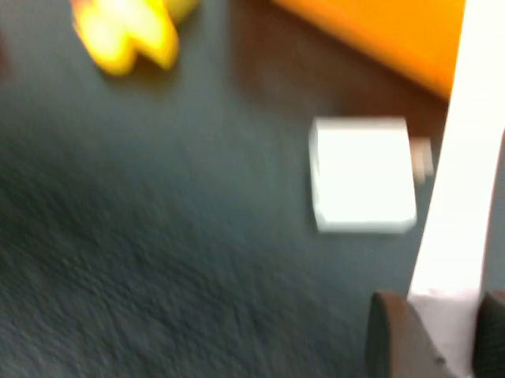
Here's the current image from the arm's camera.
1. Do you know how wide the white charger block near (364, 193) is?
6.0 centimetres
